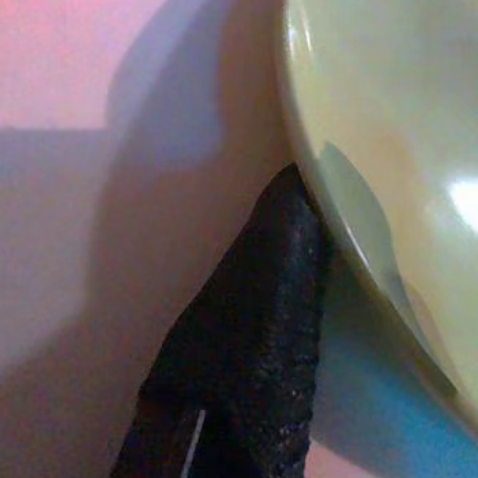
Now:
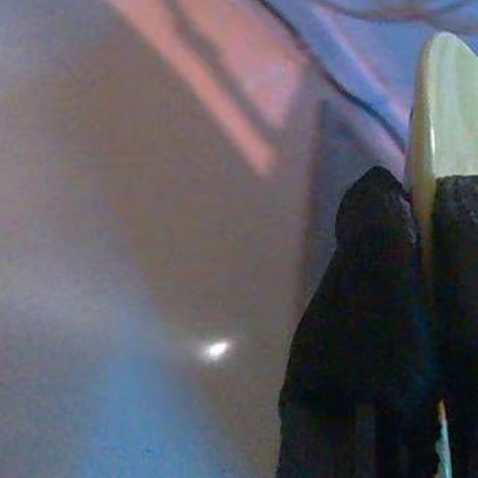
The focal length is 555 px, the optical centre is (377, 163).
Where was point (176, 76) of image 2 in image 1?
out of view
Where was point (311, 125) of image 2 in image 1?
out of view
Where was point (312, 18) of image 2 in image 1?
out of view
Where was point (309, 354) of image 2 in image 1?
on the gripper
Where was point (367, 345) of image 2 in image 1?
on the gripper
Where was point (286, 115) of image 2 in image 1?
out of view
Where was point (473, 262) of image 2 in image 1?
on the gripper
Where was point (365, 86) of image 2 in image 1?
out of view
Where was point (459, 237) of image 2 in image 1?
on the gripper
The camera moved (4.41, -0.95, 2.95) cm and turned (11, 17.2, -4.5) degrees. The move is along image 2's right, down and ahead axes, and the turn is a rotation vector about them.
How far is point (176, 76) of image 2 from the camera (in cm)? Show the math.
Same point in image 1: out of view, so can't triangulate
Depth by eye: about 28.1 cm
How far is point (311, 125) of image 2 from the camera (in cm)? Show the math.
Same point in image 1: out of view, so can't triangulate
Depth by eye: about 40.6 cm
